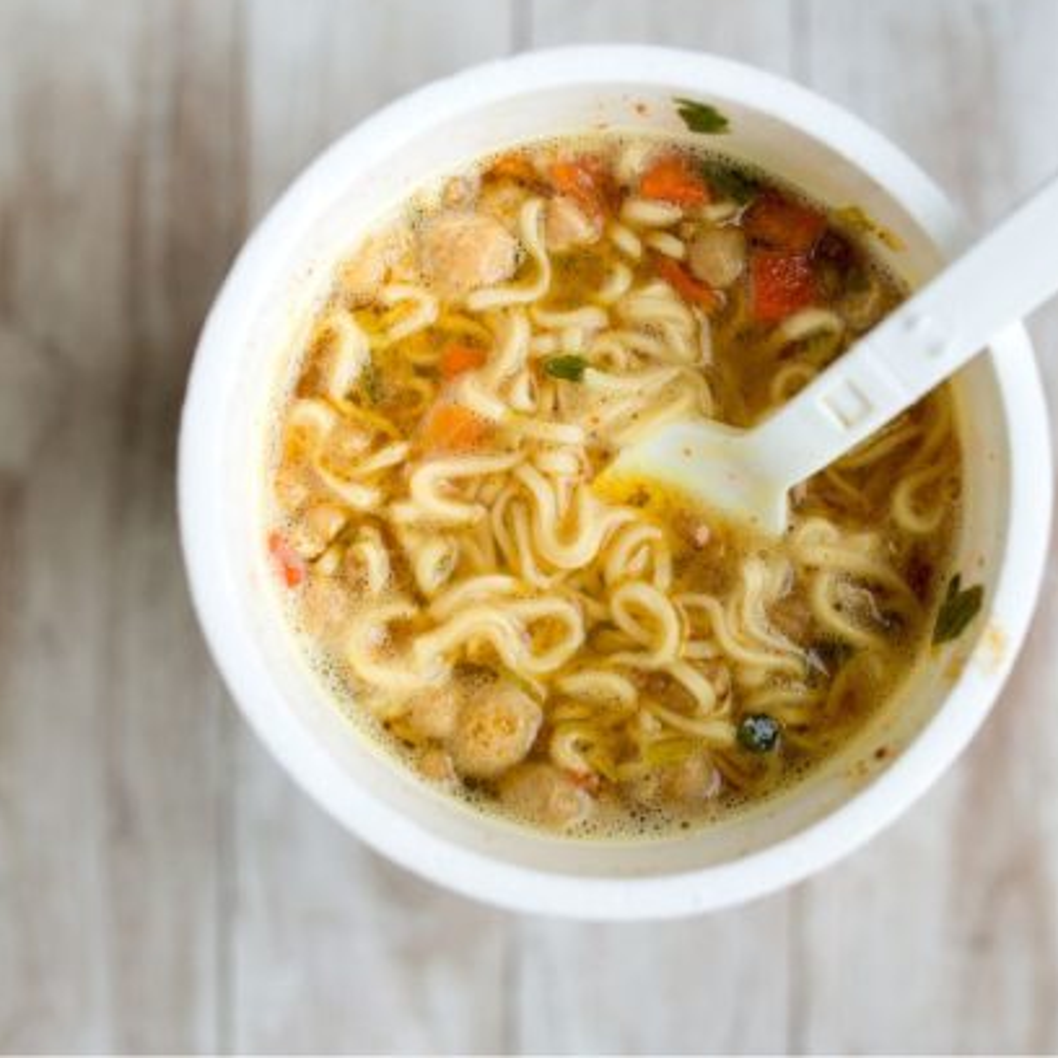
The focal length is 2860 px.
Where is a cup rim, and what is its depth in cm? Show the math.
Location: (294, 729)
Opposite edges: (418, 92), (768, 885)
Apparent span = √((768 − 418)² + (885 − 92)²) = 867 px
Real span ≈ 9.9 cm
Depth = focal length × real span ÷ apparent span = 2860 × 9.9 ÷ 867 = 32.7 cm
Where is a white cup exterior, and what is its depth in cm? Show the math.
Location: (242, 491)
Opposite edges: (374, 117), (810, 872)
Apparent span = √((810 − 374)² + (872 − 117)²) = 872 px
Real span ≈ 10.1 cm
Depth = focal length × real span ÷ apparent span = 2860 × 10.1 ÷ 872 = 33.1 cm
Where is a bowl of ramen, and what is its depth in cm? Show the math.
Location: (553, 576)
Opposite edges: (429, 86), (771, 888)
Apparent span = √((771 − 429)² + (888 − 86)²) = 872 px
Real span ≈ 10.7 cm
Depth = focal length × real span ÷ apparent span = 2860 × 10.7 ÷ 872 = 35.1 cm
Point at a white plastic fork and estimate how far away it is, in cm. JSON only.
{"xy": [1012, 265], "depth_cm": 30.5}
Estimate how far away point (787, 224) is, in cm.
35.2
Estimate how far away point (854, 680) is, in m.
0.353
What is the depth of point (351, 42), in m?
0.393
